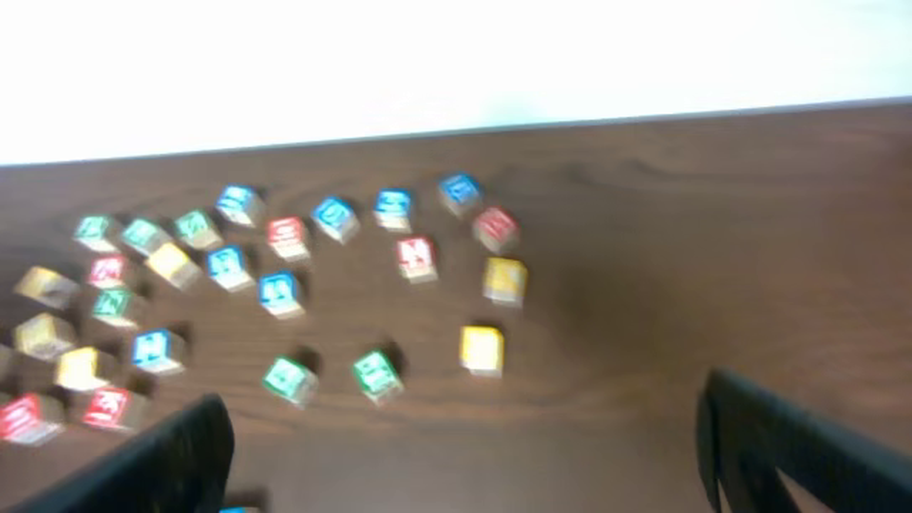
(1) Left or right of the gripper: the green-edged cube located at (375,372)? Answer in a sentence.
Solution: In this image, the green-edged cube located at (375,372) sits on the gripper's left.
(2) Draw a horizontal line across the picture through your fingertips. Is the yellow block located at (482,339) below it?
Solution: No.
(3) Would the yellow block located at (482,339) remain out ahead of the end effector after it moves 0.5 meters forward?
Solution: No.
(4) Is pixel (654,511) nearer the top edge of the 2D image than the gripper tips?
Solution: No.
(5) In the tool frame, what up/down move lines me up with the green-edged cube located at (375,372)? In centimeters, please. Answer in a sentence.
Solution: The up/down move of the end effector in its own frame that lines it up with the green-edged cube located at (375,372) is 19.3 centimeters down.
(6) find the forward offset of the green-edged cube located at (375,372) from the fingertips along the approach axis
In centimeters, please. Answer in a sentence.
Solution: The fingertips would draw even with the green-edged cube located at (375,372) after a forward move of 25.5 centimeters.
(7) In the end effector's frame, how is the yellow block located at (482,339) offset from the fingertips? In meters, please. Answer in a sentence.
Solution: Measured from the fingertips in the gripper frame, the yellow block located at (482,339) lies 0.026 meters right, 0.170 meters down and 0.273 meters forward.
